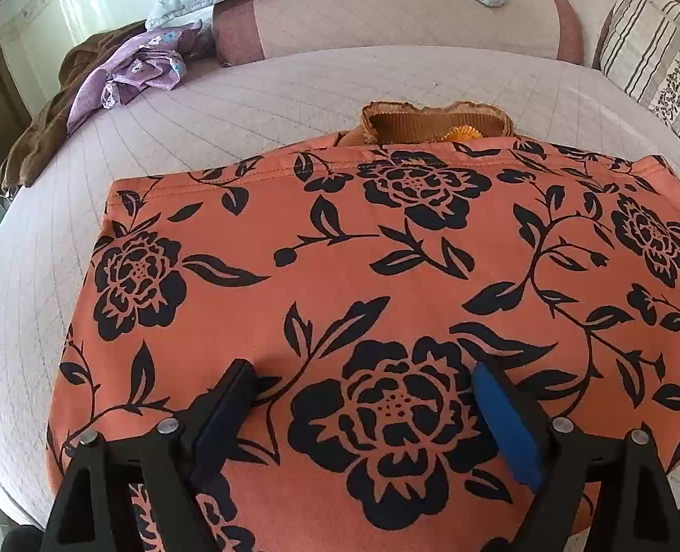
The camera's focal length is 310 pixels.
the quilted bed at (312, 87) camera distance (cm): 30.5
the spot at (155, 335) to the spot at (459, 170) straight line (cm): 18.1
